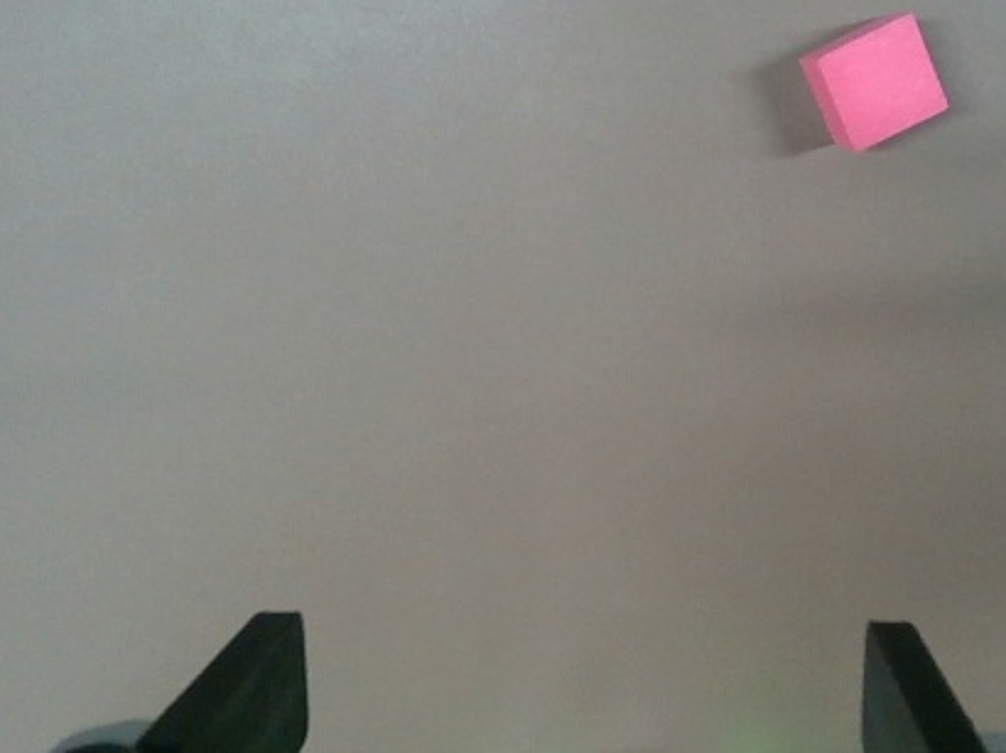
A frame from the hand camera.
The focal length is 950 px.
### Could you tell me whether the pink cube would fit into a gap 200 mm wide?
(a) No
(b) Yes
(b) Yes

